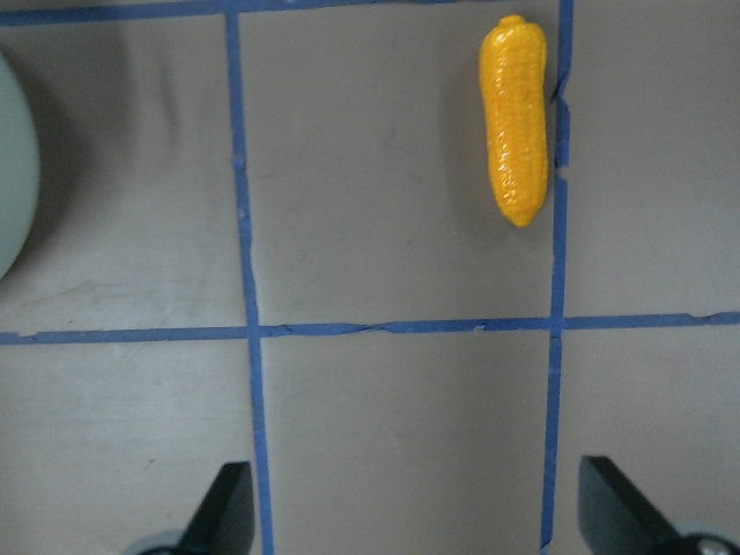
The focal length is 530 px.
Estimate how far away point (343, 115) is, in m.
0.389
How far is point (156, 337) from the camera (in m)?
0.425
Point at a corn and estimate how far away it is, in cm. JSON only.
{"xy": [515, 49], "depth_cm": 34.3}
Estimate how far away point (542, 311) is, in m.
0.414
